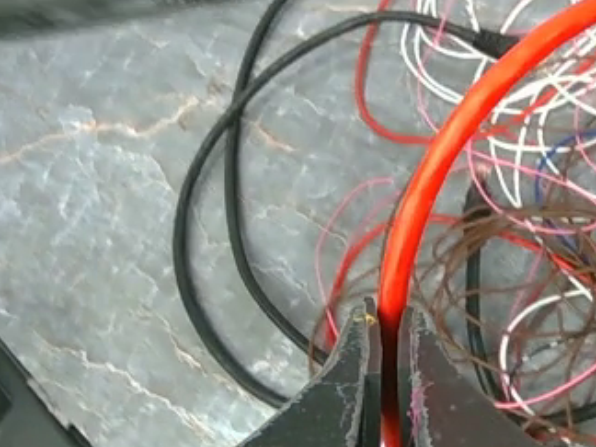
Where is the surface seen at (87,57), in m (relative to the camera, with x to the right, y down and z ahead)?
(-0.132, -0.106, 0.482)

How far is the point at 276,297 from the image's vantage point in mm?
374

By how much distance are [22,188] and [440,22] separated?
0.27 m

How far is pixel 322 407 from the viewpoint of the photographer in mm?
93

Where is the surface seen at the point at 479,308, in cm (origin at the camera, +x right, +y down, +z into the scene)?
(8.4, 3.9, 32.4)

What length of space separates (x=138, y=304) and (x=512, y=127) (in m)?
0.22

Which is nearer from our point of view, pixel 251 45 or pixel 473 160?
pixel 473 160

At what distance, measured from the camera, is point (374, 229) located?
14.42 inches

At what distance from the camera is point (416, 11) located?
0.38m

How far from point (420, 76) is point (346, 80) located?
4.3 centimetres

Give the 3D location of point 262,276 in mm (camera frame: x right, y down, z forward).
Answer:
(-18, 28, 381)

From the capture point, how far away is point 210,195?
1.346 feet

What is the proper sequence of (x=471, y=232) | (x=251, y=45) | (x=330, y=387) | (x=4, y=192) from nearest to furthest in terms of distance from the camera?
1. (x=330, y=387)
2. (x=471, y=232)
3. (x=251, y=45)
4. (x=4, y=192)

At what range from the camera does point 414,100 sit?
38.6 centimetres

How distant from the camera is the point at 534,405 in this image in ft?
0.99

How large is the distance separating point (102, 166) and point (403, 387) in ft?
1.23

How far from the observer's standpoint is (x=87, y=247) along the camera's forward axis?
42.7 cm

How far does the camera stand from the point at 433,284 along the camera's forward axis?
34.5cm

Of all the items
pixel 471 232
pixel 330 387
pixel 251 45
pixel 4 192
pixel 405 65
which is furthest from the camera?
pixel 4 192

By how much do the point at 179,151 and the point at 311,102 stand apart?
8.3 cm

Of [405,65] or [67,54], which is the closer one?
[405,65]

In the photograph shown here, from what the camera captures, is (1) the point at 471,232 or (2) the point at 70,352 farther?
(2) the point at 70,352
